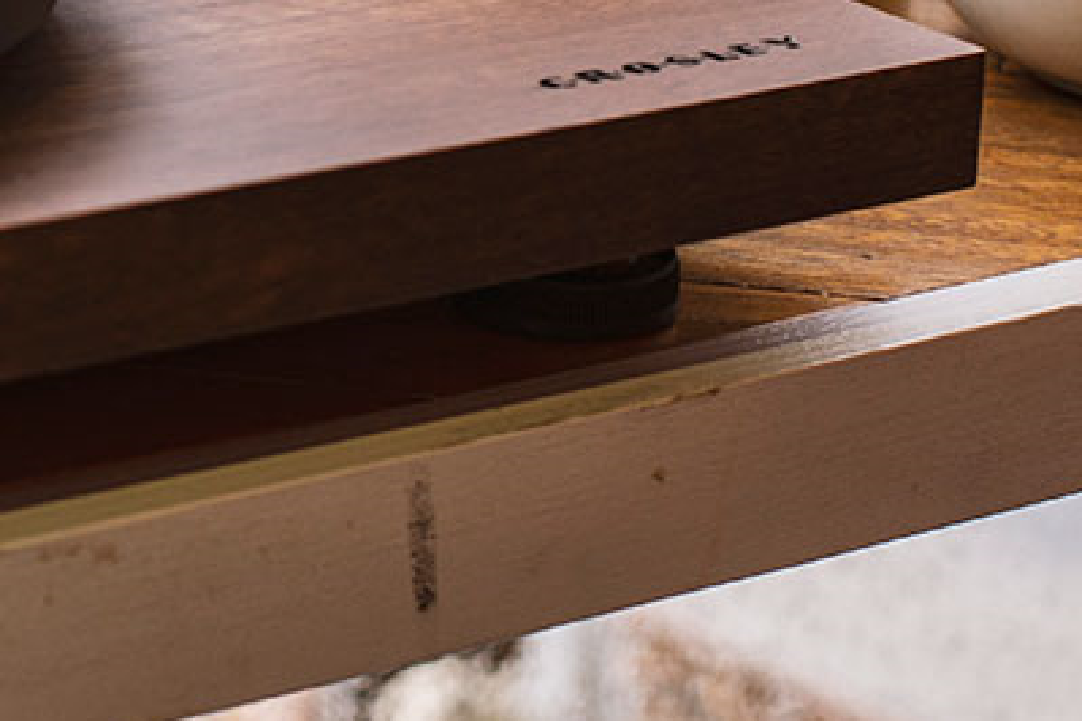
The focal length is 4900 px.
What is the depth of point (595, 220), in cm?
76.8
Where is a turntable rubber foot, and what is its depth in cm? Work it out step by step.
Location: (581, 302)
Opposite edges: (462, 313), (676, 291)
Span in pixels = sqrt((676 - 462)^2 + (313 - 291)^2) = 215 px
Physical span: about 3.5 cm
Distance from the camera = focal length * physical span / span in pixels = 4900 * 3.5 / 215 = 79.8 cm
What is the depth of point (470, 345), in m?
0.80
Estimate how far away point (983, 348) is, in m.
0.82
